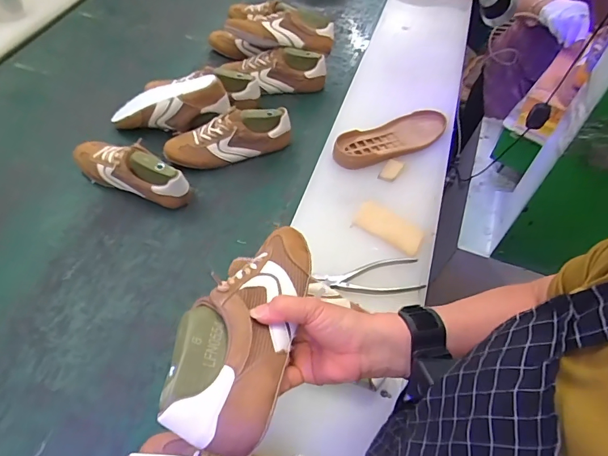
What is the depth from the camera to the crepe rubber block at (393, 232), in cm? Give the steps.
Edges: (358, 209), (420, 246)
Physical size parallel to the image plane ≈ 12.5 cm
Apparent size = √((420 - 358)² + (246 - 209)²) = 72 px
Focal length ≈ 420 px
Depth = focal length × physical size / apparent size = 420 × 12.5 / 72 = 72.9 cm
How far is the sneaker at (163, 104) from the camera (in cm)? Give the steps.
Edges: (112, 124), (227, 95)
Physical size parallel to the image plane ≈ 25.4 cm
Apparent size = √((227 - 112)² + (124 - 95)²) = 119 px
Depth = focal length × physical size / apparent size = 420 × 25.4 / 119 = 89.6 cm
